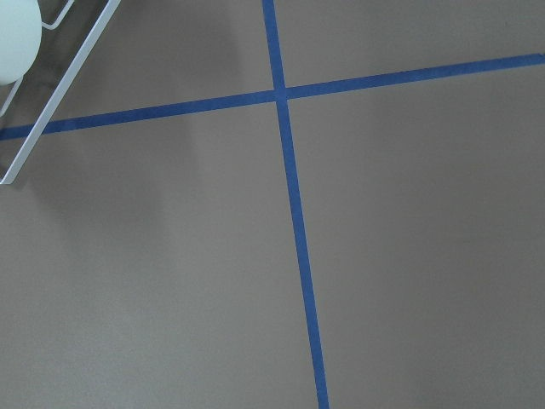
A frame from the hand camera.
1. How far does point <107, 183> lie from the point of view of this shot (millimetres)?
349
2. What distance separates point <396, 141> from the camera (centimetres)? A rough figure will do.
35
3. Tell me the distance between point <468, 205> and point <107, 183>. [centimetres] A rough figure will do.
33
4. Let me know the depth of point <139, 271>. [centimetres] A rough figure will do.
36
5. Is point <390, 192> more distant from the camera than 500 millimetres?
no
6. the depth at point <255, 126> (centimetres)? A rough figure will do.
35
